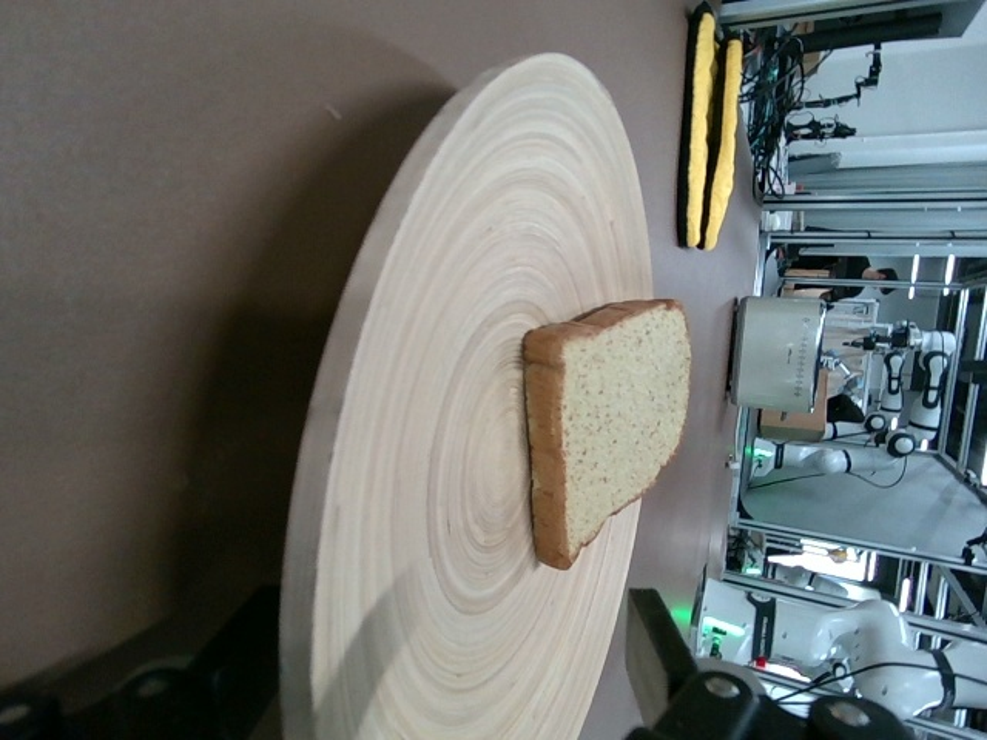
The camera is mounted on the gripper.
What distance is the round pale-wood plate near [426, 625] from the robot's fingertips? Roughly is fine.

1 inch

